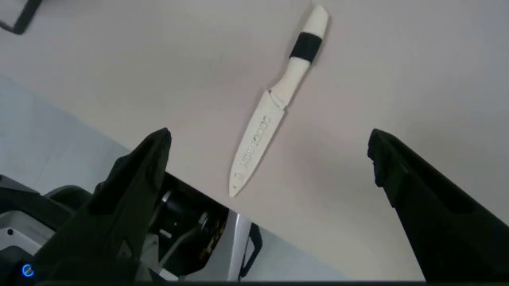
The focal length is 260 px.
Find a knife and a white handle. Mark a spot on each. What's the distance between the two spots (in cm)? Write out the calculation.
Knife: at (276, 98), depth ≈ 24.5 cm
White handle: at (306, 47), depth ≈ 23.4 cm
Offset across the image ≈ 5.2 cm
Depth offset = 24.5 - 23.4 = 1.1 cm
Straight-line distance = √(offset across the image² + depth offset²) = √(5.2² + 1.1²) = 5.3 cm
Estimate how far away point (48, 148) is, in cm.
113.8
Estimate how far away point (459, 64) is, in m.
0.23
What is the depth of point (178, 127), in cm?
26.9
